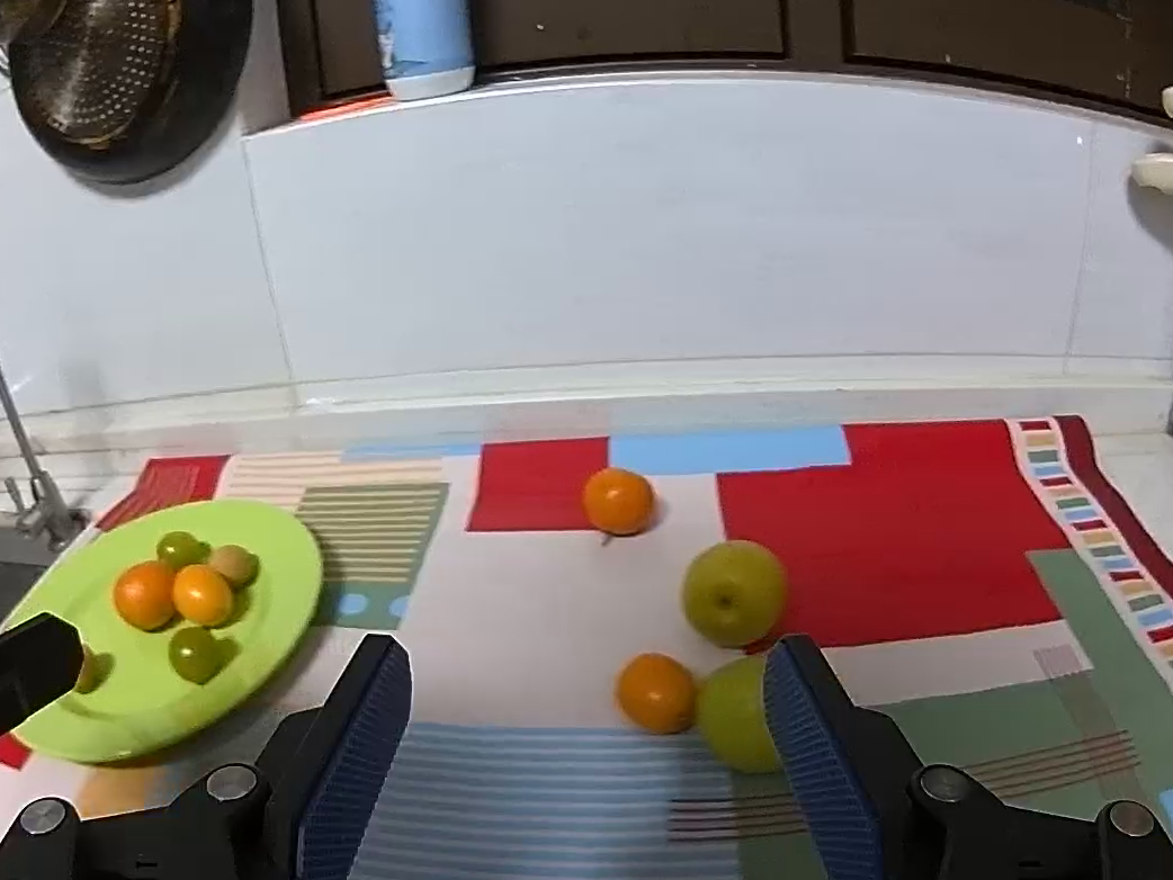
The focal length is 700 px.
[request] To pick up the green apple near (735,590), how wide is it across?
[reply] 4.7 centimetres
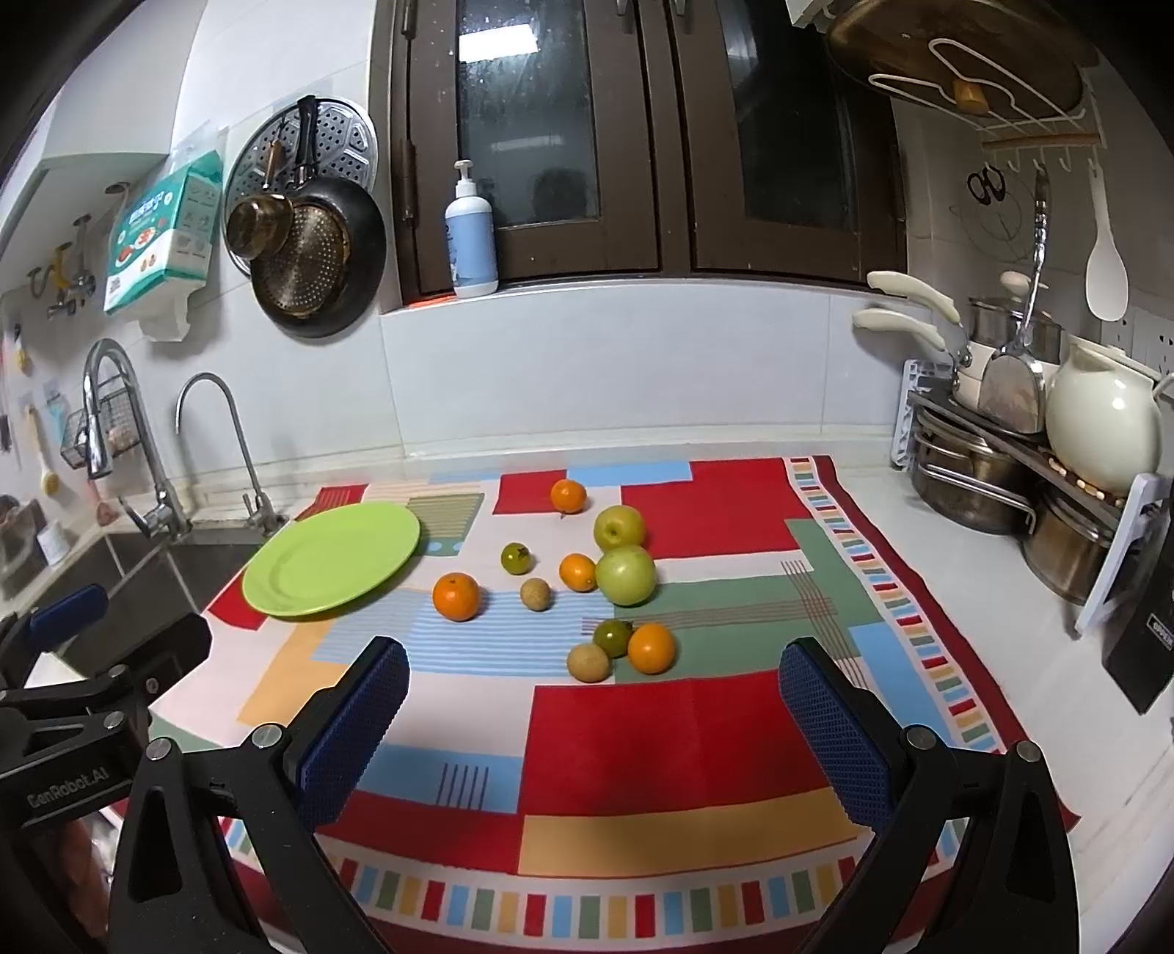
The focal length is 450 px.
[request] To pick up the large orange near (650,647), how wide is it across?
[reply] 3.3 centimetres
